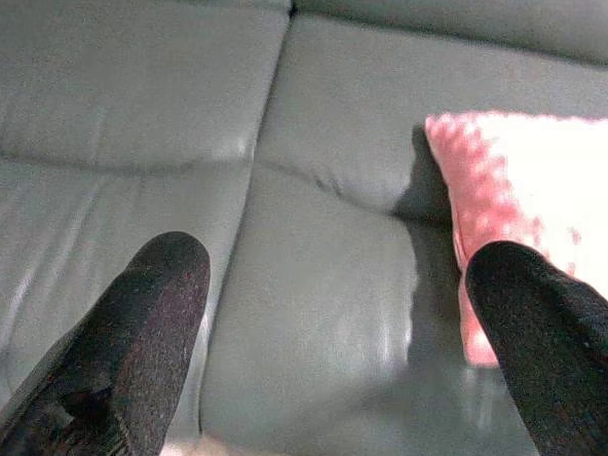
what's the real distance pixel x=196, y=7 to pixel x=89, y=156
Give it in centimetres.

25.0 cm.

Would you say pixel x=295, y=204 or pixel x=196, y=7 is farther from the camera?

Pixel x=196, y=7.

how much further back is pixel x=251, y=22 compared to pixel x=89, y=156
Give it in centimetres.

12.4 cm.

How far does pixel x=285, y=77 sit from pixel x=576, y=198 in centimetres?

32.7 cm.

